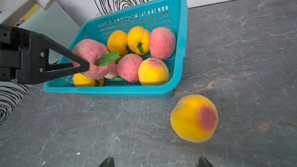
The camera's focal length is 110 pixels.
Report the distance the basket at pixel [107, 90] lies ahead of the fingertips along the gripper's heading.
11.9 cm.

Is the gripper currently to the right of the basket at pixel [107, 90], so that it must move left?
Yes.

